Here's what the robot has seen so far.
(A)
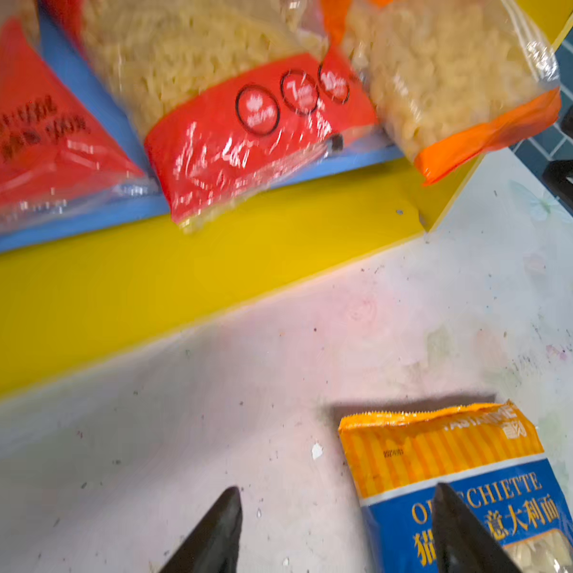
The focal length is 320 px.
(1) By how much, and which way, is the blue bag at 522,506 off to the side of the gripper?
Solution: Right 14.7 cm
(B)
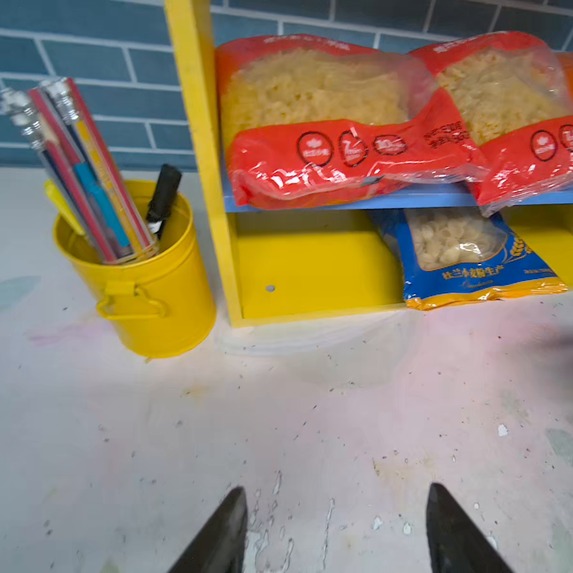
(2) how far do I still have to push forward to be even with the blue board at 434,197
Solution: 21.1 cm
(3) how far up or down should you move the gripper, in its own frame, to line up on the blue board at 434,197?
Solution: Up 4.9 cm
